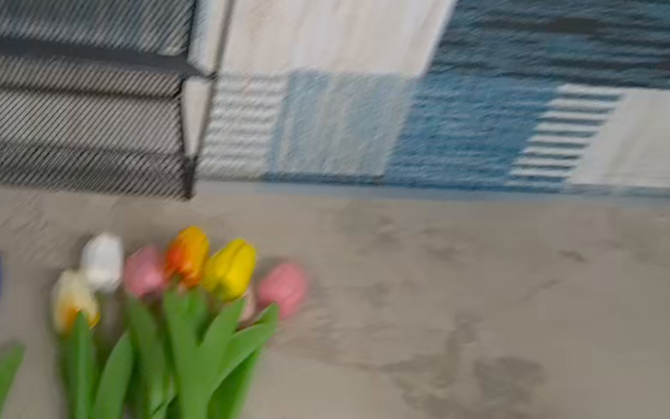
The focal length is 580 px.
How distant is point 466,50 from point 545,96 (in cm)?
11.1

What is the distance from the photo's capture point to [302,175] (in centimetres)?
64.1

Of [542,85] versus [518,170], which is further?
[518,170]

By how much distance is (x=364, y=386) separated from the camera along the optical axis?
18.18 inches

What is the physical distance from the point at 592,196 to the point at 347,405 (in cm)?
42.5

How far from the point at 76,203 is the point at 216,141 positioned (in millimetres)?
154

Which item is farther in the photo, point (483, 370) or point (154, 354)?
point (483, 370)

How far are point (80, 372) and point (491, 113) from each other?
47.9 cm

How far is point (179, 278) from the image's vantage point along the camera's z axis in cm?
41.3

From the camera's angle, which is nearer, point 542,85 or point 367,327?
point 367,327

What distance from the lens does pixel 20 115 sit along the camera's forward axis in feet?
1.550

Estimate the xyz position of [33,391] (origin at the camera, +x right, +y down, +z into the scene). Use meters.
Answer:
(-0.204, 0.119, 0.360)

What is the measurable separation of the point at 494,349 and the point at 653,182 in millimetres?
363

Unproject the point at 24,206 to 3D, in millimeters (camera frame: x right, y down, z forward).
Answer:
(-277, -3, 473)

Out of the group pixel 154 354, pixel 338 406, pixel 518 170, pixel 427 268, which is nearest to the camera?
pixel 154 354

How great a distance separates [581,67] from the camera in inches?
25.94

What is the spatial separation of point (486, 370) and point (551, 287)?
0.131 meters

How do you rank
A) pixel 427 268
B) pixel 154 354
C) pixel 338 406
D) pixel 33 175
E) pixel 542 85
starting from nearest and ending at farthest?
pixel 154 354 → pixel 338 406 → pixel 33 175 → pixel 427 268 → pixel 542 85

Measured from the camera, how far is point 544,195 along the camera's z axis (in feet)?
2.434

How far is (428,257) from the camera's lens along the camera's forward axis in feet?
1.931

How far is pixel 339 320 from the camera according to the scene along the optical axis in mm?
499

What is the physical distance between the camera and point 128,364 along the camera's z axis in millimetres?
372

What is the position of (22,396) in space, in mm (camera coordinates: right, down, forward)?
(-209, 121, 354)
